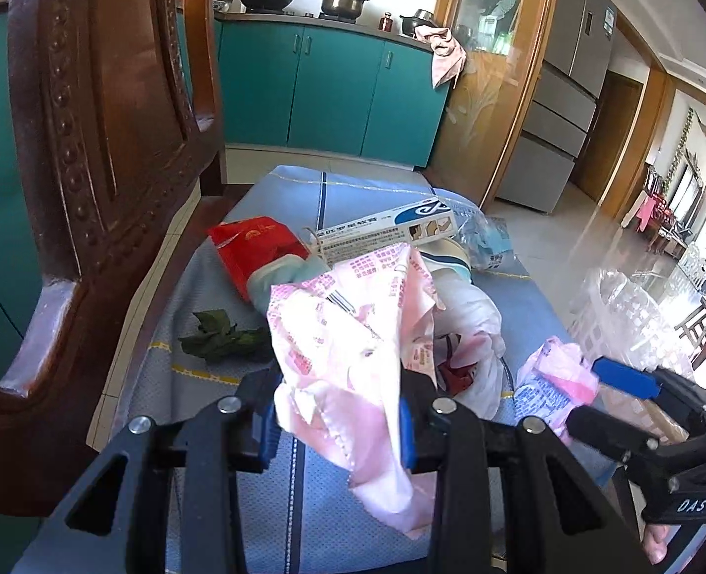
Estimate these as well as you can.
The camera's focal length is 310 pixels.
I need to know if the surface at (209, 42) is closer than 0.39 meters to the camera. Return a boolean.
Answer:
True
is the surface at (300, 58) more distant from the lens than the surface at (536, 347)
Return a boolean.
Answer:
True
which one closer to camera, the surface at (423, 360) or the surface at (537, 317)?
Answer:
The surface at (423, 360)
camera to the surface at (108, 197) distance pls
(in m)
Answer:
0.112 meters
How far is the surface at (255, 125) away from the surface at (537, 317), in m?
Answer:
1.562 meters
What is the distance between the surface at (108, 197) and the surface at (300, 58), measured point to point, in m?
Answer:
1.492 meters
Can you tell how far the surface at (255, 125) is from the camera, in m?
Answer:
1.369 meters
